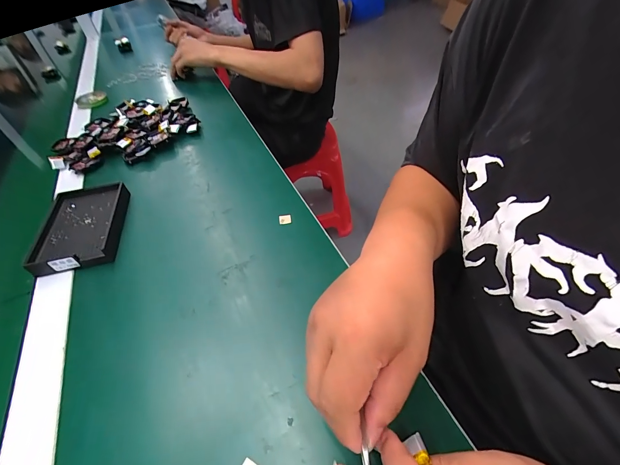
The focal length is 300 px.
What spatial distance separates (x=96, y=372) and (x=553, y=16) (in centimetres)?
45.5

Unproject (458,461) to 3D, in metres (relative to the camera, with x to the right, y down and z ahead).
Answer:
(0.086, 0.133, 0.174)

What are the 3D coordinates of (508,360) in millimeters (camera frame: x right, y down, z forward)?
(177, 113, 266)

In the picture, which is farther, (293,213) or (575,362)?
(293,213)

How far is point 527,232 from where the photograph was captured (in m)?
0.216

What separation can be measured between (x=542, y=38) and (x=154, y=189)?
1.598 feet

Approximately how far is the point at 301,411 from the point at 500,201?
23.4 centimetres

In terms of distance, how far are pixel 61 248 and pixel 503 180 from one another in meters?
0.481

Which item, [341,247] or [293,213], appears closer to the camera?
[293,213]

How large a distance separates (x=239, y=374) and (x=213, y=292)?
0.097 meters

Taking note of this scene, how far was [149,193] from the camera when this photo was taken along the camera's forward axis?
466mm

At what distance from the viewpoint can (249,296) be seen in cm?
32.6

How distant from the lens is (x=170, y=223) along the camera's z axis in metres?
0.416

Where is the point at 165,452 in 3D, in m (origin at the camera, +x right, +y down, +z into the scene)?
(-0.115, 0.175, 0.239)

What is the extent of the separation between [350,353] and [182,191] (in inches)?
15.41

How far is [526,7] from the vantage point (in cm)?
19.9

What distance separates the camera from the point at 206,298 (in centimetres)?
33.0

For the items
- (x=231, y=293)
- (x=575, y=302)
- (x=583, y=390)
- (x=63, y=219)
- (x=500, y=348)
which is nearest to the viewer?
(x=575, y=302)

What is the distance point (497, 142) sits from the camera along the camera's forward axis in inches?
9.05

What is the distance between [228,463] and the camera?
22.8 centimetres

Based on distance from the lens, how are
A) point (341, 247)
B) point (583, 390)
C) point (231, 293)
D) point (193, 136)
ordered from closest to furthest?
point (583, 390) < point (231, 293) < point (193, 136) < point (341, 247)

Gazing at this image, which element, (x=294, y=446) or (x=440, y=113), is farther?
(x=440, y=113)

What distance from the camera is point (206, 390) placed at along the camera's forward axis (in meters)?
0.267
